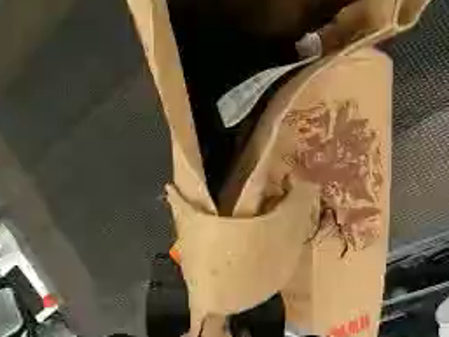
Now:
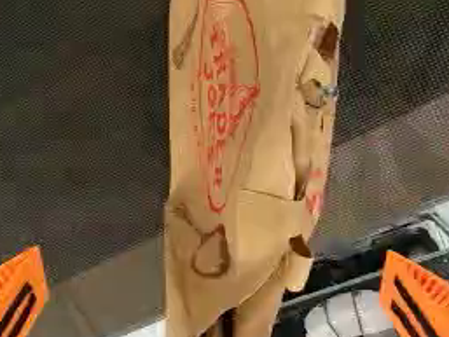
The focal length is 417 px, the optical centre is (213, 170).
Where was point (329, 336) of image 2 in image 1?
out of view
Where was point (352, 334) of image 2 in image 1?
out of view
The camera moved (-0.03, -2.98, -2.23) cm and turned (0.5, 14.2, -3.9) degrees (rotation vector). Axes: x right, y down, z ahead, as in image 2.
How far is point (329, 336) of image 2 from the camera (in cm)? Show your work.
In image 1: out of view, so can't triangulate
Estimated depth ≈ 76.2 cm
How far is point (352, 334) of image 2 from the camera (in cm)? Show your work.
In image 1: out of view, so can't triangulate
Estimated depth ≈ 75.1 cm
